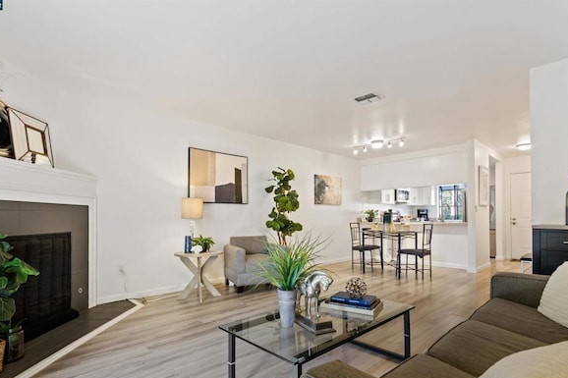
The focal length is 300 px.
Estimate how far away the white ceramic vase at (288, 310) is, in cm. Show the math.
Endpoints: (287, 290), (287, 328)
Physical span ≈ 23.1 cm
Span in pixels = 328 - 290 = 38 px
Distance from the camera = focal length * physical span / span in pixels = 300 * 23.1 / 38 = 182.4 cm
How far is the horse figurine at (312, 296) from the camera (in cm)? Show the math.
Endpoints: (324, 271), (306, 316)
Physical span ≈ 28.9 cm
Span in pixels = sqrt((324 - 306)^2 + (316 - 271)^2) = 48 px
Distance from the camera = focal length * physical span / span in pixels = 300 * 28.9 / 48 = 180.6 cm
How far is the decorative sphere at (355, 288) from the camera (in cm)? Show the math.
Endpoints: (344, 287), (366, 287)
Physical span ≈ 16.2 cm
Span in pixels = 366 - 344 = 22 px
Distance from the camera = focal length * physical span / span in pixels = 300 * 16.2 / 22 = 220.9 cm
